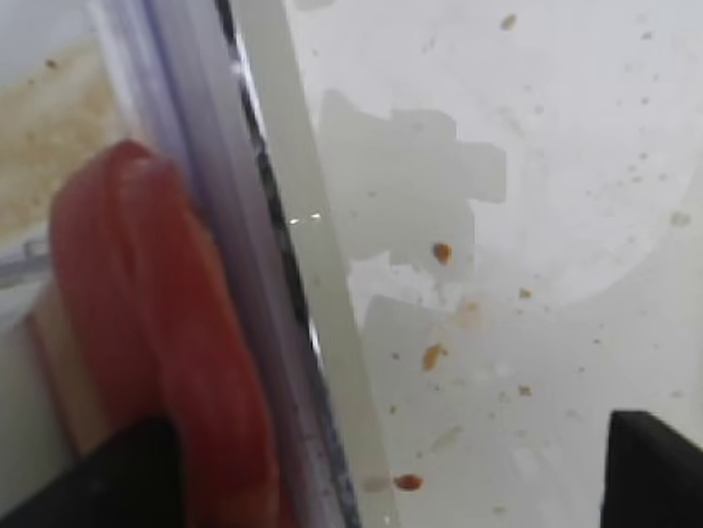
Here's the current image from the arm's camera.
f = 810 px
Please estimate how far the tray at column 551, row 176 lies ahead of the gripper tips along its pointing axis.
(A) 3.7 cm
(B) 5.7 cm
B
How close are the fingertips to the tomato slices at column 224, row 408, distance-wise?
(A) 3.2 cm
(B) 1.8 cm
A
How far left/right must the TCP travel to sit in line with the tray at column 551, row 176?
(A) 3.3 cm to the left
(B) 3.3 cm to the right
B
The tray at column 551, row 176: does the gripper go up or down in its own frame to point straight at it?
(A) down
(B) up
B
